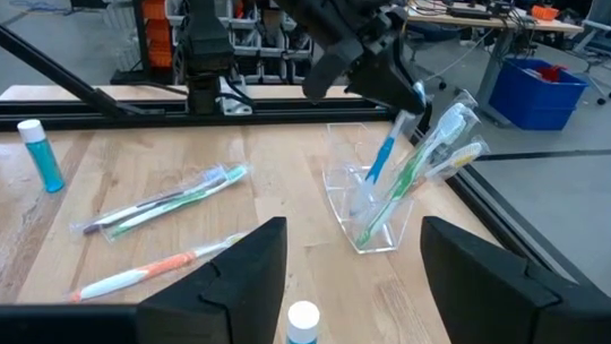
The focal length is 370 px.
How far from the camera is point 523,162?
2361mm

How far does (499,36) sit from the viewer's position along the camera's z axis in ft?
8.75

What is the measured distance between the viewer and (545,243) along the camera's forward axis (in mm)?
1727

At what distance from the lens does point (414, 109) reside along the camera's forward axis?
358mm

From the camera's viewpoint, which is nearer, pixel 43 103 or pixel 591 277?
pixel 43 103

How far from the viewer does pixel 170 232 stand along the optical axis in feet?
1.42

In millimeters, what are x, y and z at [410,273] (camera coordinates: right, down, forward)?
(120, 116, 413)

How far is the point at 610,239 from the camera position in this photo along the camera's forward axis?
5.884 feet

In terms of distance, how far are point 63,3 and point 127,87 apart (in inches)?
155.67

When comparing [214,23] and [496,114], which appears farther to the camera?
[496,114]

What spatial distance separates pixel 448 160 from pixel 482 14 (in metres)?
2.46

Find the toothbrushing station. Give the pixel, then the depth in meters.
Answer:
(376, 203), 0.410 meters

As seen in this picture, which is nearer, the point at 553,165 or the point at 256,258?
the point at 256,258

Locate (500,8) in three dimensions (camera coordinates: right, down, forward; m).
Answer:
(1.350, -1.130, 2.452)

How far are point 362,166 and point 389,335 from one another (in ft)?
0.95

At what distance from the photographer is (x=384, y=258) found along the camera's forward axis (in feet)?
1.40

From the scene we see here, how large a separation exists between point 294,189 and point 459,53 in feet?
12.69

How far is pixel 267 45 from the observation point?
7.220 feet

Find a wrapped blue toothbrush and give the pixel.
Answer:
(386, 152)
